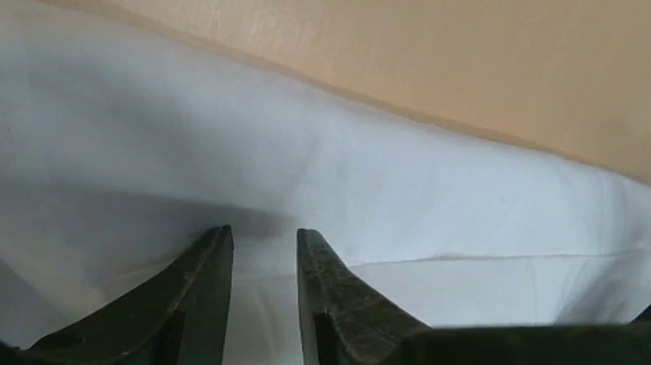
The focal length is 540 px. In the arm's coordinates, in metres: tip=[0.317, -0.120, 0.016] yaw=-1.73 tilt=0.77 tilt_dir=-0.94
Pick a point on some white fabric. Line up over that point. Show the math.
White fabric: pixel (35, 152)
Where the gripper would land: (251, 231)
Offset right in the picture ≈ -0.052 m
Offset up in the picture ≈ 0.033 m
Picture right, in the arm's axes = (cos(yaw), sin(yaw)) = (cos(-1.73), sin(-1.73)) = (-0.159, -0.987)
Picture up, in the arm's axes = (-sin(yaw), cos(yaw)) = (0.987, -0.159)
Move = offset right · picture right + offset up · picture up = -0.052 · (-0.159, -0.987) + 0.033 · (0.987, -0.159) = (0.041, 0.046) m
New position = tip + move = (0.317, -0.120) + (0.041, 0.046) = (0.358, -0.074) m
Length of the move = √(0.041² + 0.046²) = 0.062 m
Lined up before moving (within 0.02 m)? 0.062 ≥ 0.02, so no
